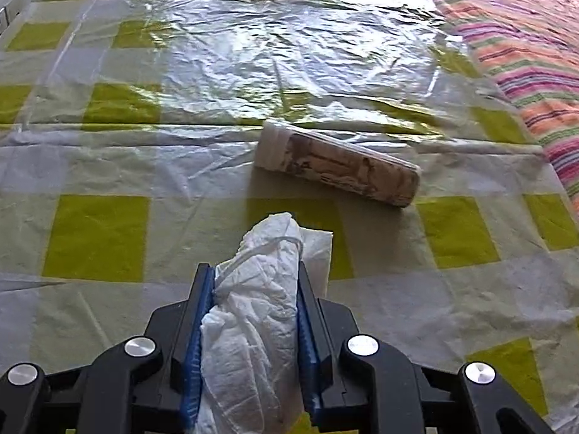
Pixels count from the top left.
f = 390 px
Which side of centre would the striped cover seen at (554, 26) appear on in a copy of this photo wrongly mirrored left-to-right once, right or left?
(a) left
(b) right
a
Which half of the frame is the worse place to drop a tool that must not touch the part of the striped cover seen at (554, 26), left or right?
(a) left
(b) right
b
